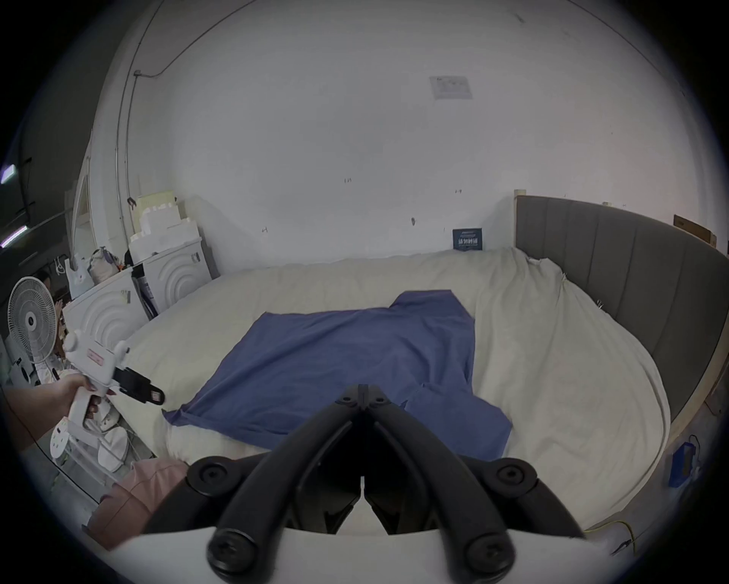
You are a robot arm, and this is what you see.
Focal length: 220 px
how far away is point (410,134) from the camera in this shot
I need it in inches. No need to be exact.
I'd say 38 inches.

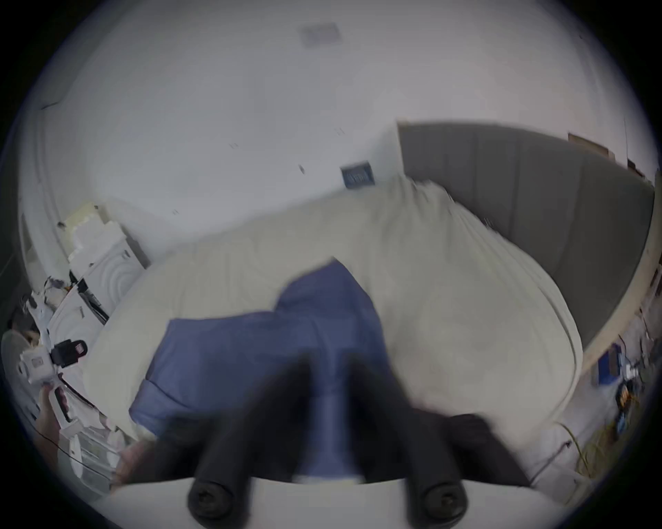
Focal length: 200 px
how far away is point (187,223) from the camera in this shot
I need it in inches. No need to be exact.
I'd say 46 inches.

